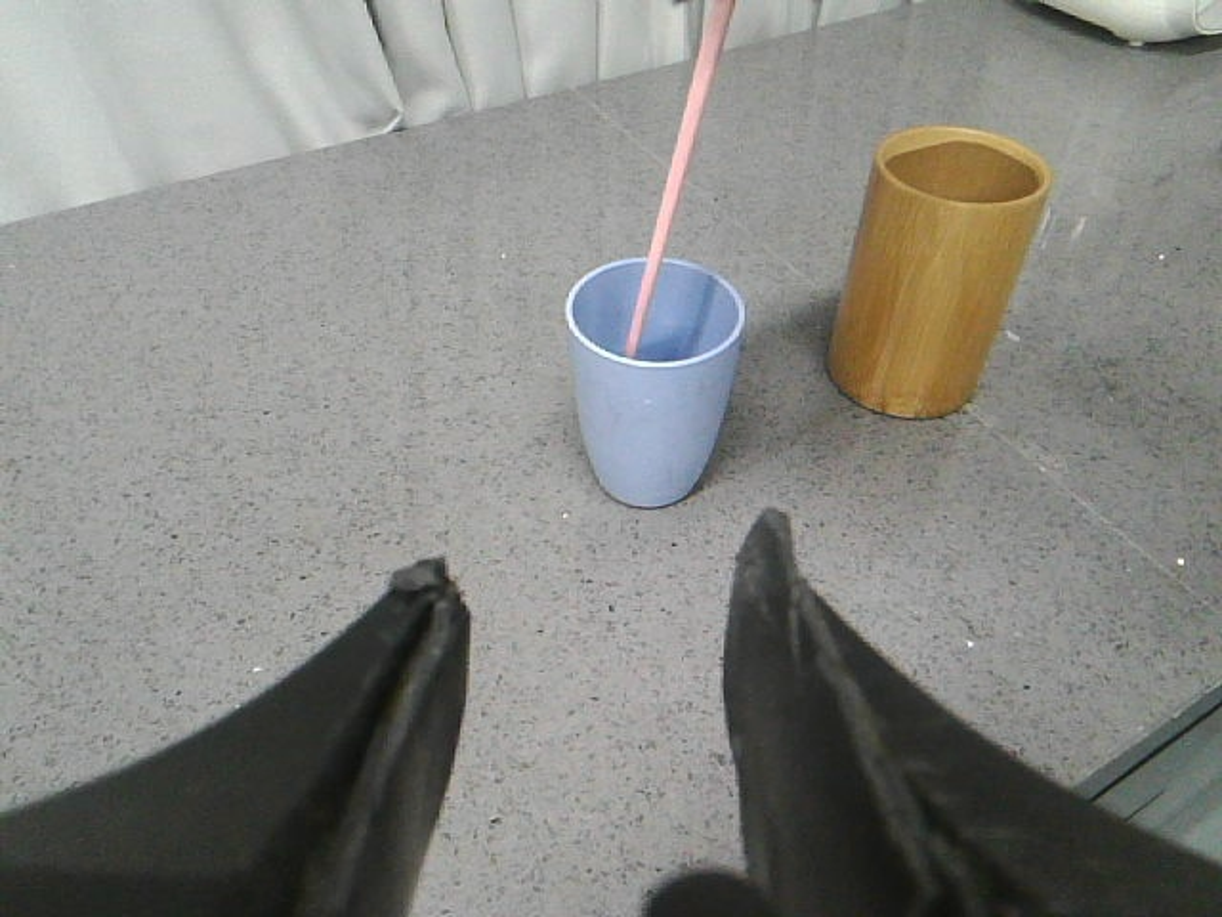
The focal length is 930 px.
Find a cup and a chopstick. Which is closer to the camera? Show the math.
Cup: at (653, 392), depth ~ 39.1 cm
Chopstick: at (678, 172), depth ~ 35.1 cm
Depths: 35.1 < 39.1
Closer: chopstick
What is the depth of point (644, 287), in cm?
40.4
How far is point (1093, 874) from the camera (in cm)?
6.2
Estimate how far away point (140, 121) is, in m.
0.66
